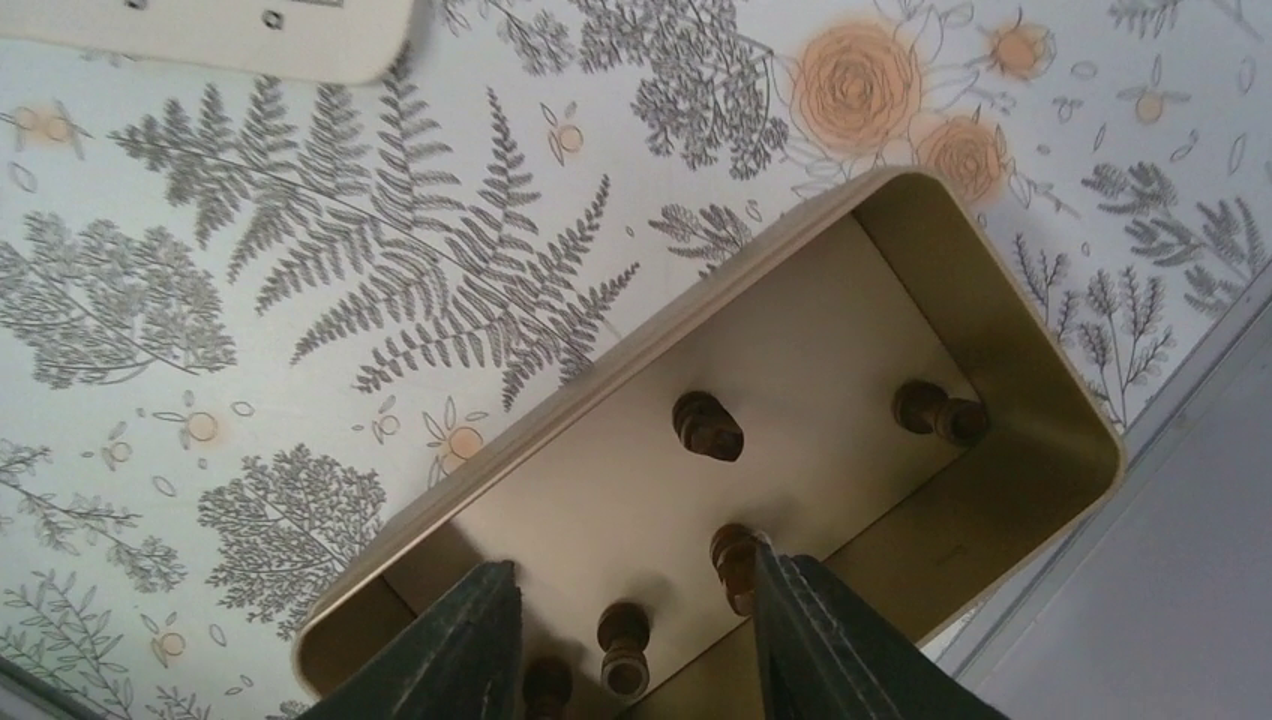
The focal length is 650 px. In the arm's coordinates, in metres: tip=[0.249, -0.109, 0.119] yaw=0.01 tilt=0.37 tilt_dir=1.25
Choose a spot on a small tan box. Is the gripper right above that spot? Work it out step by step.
Small tan box: at (867, 300)
Where the gripper would land: (612, 439)
Offset right in the image ≈ 0.083 m
Offset up in the image ≈ 0.043 m
Image right, in the arm's axes = (cos(yaw), sin(yaw)) = (cos(0.01), sin(0.01)) = (1.000, 0.010)
Image up, in the arm's axes = (-sin(yaw), cos(yaw)) = (-0.010, 1.000)
Move = offset right · image right + offset up · image up = 0.083 · (1.000, 0.010) + 0.043 · (-0.010, 1.000) = (0.083, 0.044) m
Target = tip + move = (0.249, -0.109) + (0.083, 0.044) = (0.332, -0.065) m
Length of the move = √(0.083² + 0.044²) = 0.094 m
Lined up (within 0.02 m)? 0.094 ≥ 0.02, so no
